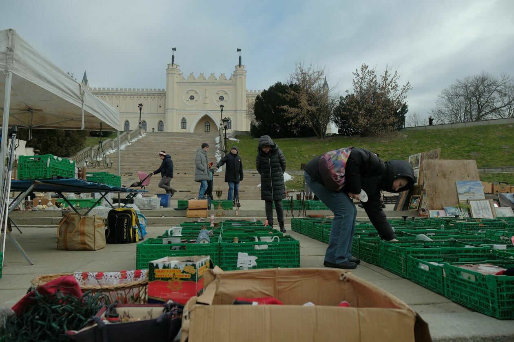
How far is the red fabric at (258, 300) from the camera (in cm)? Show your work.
Edge pixels: (233, 302), (281, 302)
Real size ≈ 29.3 cm
Size in pixels = 281 − 233 = 48 px
Focal length ≈ 340 px
Distance = focal length × real size ÷ size in pixels = 340 × 29.3 ÷ 48 = 207.5 cm
